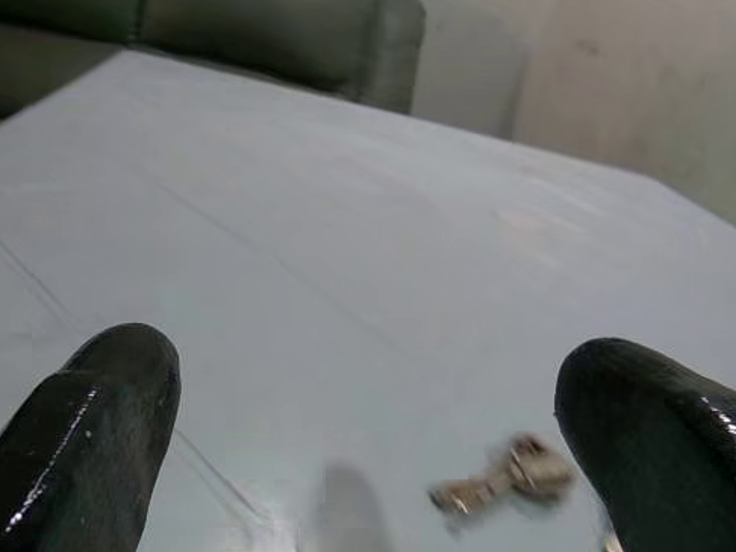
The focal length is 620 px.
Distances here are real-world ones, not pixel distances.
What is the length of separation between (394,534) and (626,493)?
106 mm

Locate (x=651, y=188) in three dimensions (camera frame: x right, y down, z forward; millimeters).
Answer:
(390, -118, 882)

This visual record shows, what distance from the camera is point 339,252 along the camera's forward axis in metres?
0.364

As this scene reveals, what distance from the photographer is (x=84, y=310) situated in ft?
0.760

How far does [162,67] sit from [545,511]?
705mm

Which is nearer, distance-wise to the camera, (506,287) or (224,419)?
(224,419)

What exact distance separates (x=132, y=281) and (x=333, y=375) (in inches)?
3.89

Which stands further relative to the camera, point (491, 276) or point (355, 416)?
point (491, 276)

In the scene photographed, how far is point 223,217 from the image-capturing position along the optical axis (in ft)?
1.191

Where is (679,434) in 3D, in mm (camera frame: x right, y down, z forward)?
(37, 19, 74)

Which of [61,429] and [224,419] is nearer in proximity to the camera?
[61,429]

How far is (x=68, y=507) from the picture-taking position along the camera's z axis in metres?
0.059

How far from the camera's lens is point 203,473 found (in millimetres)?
174

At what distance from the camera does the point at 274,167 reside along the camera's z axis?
489mm

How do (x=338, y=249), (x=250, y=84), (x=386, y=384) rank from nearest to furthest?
(x=386, y=384), (x=338, y=249), (x=250, y=84)

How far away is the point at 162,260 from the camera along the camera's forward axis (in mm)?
290

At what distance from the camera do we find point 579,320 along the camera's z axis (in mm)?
372

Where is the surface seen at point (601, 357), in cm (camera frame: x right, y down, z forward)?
(3.5, 1.2, 9.5)

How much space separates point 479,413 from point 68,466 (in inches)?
8.02

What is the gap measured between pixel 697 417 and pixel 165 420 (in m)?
0.072

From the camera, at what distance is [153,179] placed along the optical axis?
387mm

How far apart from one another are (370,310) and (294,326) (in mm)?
49

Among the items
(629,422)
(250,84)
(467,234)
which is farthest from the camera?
(250,84)
